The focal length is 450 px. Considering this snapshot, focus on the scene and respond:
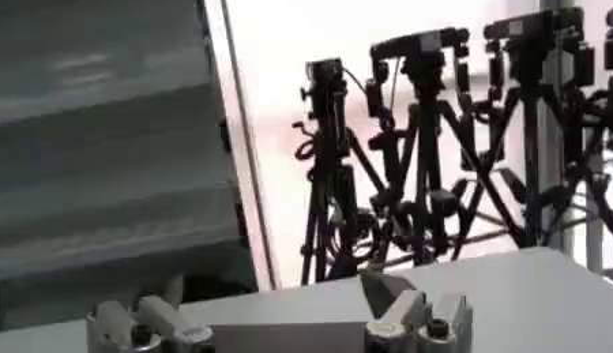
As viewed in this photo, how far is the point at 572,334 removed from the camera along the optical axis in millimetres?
423

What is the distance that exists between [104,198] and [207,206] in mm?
403

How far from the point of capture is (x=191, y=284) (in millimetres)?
1182

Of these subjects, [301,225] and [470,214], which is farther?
[301,225]

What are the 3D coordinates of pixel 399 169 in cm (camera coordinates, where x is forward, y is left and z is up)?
(119.4, -23.7, 1.7)

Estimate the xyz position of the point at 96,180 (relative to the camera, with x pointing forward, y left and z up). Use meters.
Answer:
(1.356, 0.660, -0.012)

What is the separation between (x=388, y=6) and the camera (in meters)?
1.551

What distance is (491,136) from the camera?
1357 mm

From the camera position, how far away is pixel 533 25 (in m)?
1.151

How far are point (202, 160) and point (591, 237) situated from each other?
4.799ft

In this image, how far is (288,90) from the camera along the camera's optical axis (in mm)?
1507

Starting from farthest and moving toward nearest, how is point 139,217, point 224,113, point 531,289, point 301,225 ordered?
point 301,225
point 139,217
point 224,113
point 531,289

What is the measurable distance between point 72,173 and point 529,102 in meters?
1.320

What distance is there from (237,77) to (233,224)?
53.0 cm

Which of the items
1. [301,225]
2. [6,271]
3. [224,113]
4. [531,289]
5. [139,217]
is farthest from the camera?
[301,225]

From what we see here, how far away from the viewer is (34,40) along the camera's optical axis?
51.05 inches

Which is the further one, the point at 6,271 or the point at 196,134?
the point at 196,134

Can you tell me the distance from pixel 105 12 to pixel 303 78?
0.638m

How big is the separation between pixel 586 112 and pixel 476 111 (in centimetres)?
27.7

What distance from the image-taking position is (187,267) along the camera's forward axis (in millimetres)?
1402

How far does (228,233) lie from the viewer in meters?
1.043

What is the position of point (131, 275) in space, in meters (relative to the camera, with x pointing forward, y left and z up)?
(1.393, 0.563, -0.319)

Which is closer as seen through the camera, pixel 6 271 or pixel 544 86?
pixel 6 271
